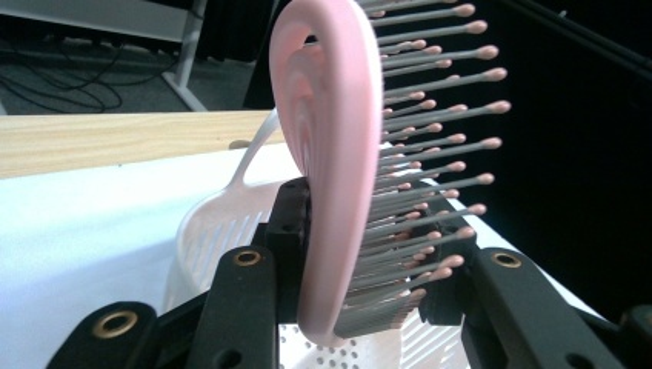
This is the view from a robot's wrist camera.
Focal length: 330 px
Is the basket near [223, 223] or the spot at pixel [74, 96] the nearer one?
The basket near [223, 223]
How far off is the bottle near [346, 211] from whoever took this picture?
Not in the image
